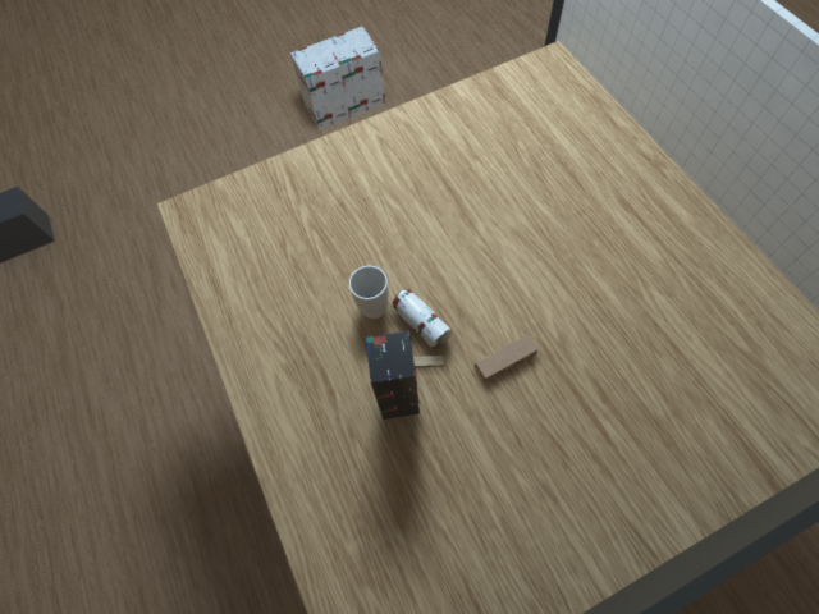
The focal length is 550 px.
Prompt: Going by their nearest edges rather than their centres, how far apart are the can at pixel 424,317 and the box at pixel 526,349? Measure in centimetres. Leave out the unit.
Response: 7.6

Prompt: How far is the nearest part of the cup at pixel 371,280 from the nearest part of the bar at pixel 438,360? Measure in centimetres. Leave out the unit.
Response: 11.4

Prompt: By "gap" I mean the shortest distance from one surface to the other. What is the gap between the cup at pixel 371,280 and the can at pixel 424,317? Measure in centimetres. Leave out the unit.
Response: 0.9

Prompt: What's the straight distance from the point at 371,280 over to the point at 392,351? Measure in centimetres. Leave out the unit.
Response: 28.8

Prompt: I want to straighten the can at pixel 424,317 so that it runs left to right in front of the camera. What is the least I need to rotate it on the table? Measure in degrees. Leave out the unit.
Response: 49

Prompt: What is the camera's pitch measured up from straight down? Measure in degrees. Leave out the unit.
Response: 26

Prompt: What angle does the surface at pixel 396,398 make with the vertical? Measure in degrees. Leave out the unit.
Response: 0

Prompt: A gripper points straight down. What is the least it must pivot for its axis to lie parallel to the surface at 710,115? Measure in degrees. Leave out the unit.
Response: 0

